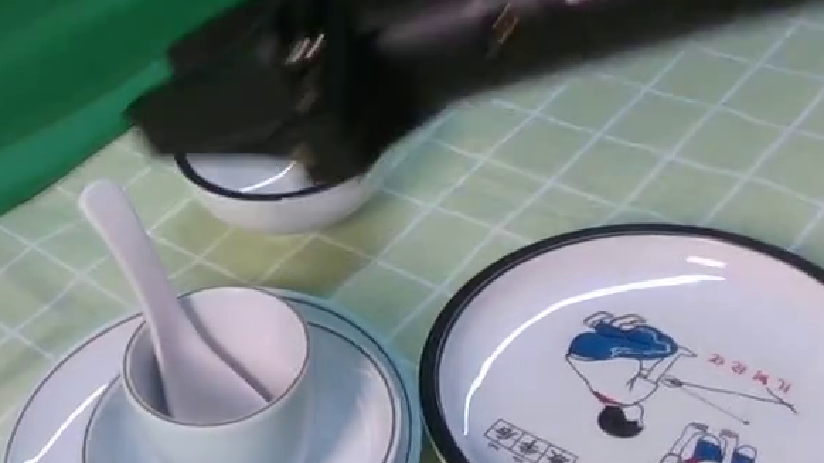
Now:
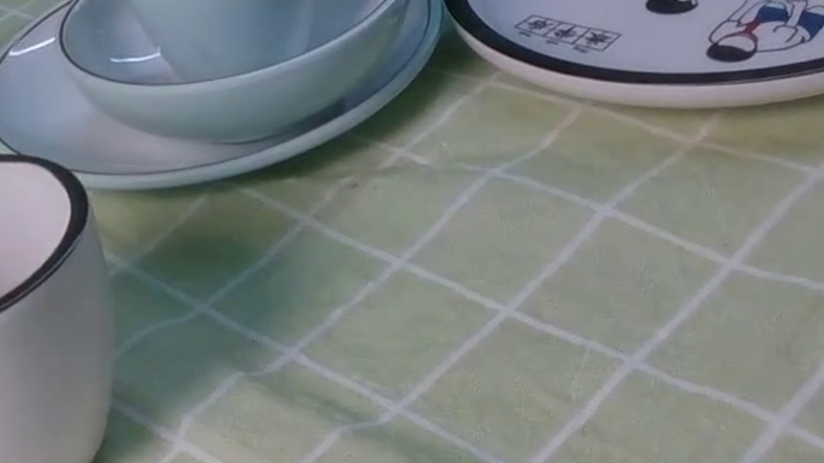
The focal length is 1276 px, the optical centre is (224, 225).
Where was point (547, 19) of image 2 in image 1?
[512, 426]
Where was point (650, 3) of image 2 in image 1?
[601, 419]
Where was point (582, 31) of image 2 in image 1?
[544, 448]
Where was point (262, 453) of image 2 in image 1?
out of view
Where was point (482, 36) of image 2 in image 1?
out of view
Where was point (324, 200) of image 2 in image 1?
out of view
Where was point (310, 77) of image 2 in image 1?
out of view
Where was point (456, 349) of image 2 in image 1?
out of view
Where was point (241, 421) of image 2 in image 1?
out of view
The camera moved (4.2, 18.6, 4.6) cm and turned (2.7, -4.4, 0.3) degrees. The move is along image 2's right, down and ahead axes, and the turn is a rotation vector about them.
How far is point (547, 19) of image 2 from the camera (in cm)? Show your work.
In image 1: (512, 426)
Lens distortion: small
Corrected for the turn = (512, 426) rotated by (-2.7, 4.4, -0.3) degrees = (621, 491)
Shift in y = 491 - 19 = 472 px
Pixels from centre = 491 - 225 = 266 px
Depth = (focal length * move down - pixels from centre * move ahead) / shift = (1276 * 18.6 - 266 * 4.6) / 472 = (23733.6 - 1223.6) / 472 = 22510 / 472 = 47.7 cm
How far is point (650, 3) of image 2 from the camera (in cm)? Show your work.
In image 1: (601, 419)
Lens distortion: small
Corrected for the turn = (601, 419) rotated by (-2.7, 4.4, -0.3) degrees = (715, 485)
Shift in y = 485 - 3 = 482 px
Pixels from centre = 485 - 225 = 260 px
Depth = (focal length * move down - pixels from centre * move ahead) / shift = (1276 * 18.6 - 260 * 4.6) / 482 = (23733.6 - 1196) / 482 = 22537.6 / 482 = 46.8 cm
